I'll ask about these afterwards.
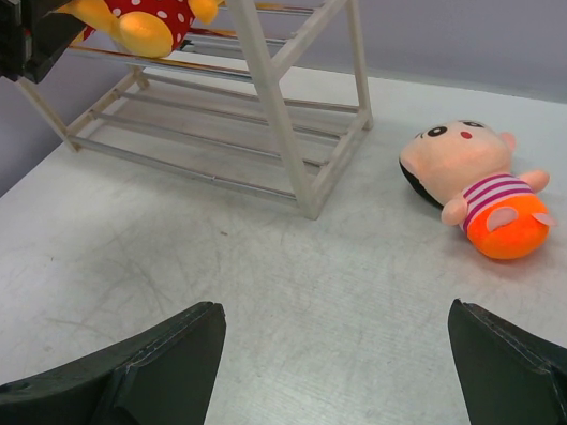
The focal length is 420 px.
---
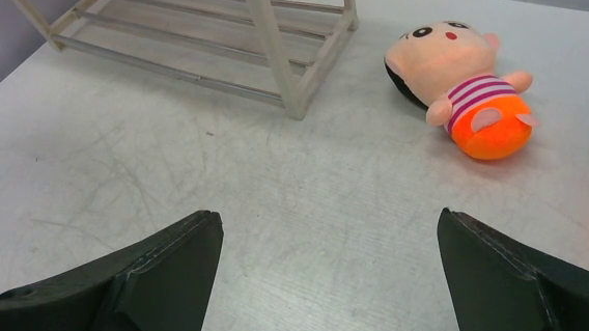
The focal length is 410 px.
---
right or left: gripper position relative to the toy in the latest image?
left
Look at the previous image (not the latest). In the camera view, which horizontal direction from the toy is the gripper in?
left
